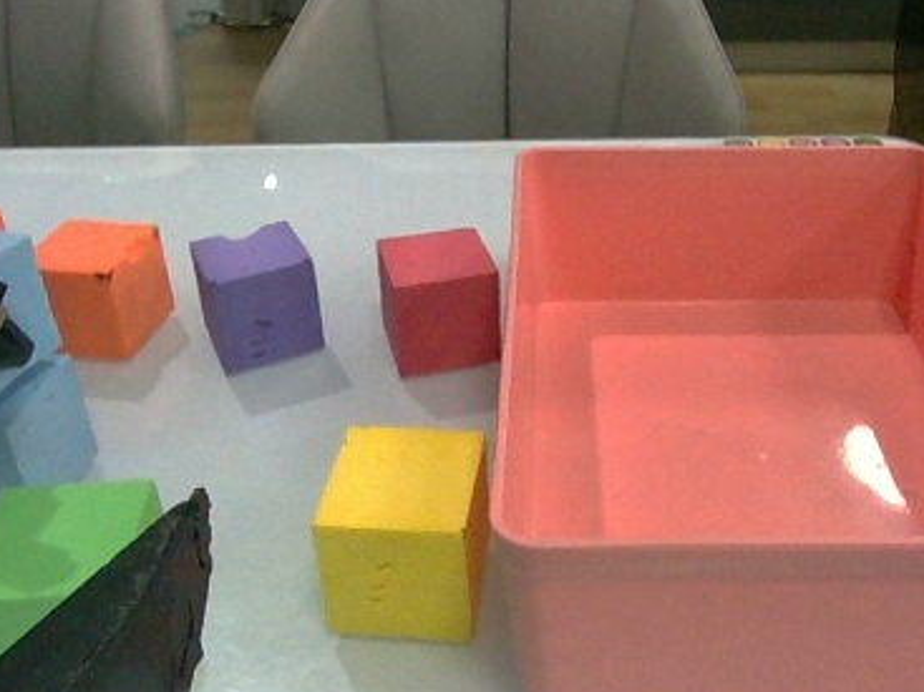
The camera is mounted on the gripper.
fingertip move to the yellow cube	0.046 m to the left, 0.198 m down, 0.214 m forward.
